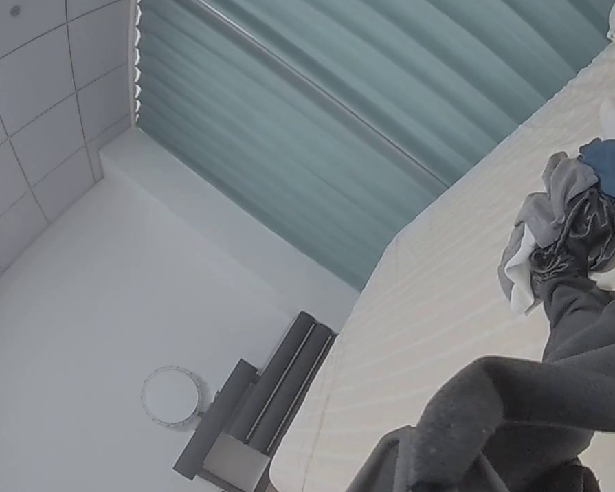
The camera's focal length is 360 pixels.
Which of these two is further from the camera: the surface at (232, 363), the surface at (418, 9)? surface at (232, 363)
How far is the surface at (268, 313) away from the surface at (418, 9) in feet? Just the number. 9.3
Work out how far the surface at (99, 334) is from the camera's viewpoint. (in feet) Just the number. 9.9
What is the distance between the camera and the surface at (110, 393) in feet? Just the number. 9.3
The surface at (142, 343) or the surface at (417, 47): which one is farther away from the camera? surface at (142, 343)
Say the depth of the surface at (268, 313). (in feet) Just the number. 11.4
